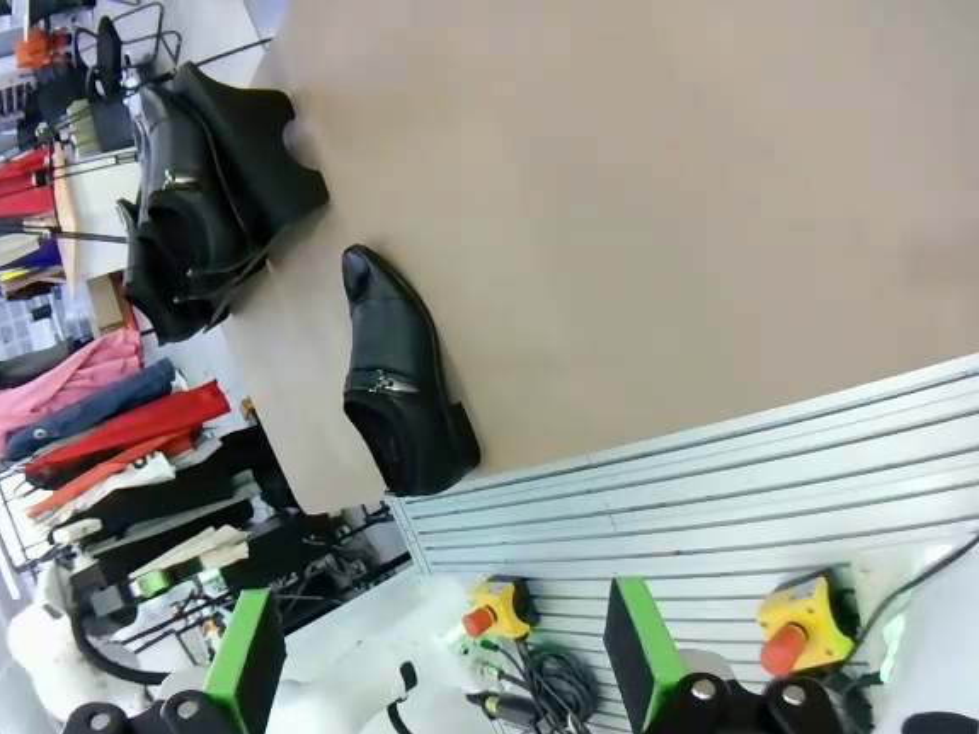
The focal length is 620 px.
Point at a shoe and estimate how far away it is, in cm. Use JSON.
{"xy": [421, 438], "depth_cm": 59.6}
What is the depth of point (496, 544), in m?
0.921
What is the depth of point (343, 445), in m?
0.878
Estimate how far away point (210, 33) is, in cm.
251.2
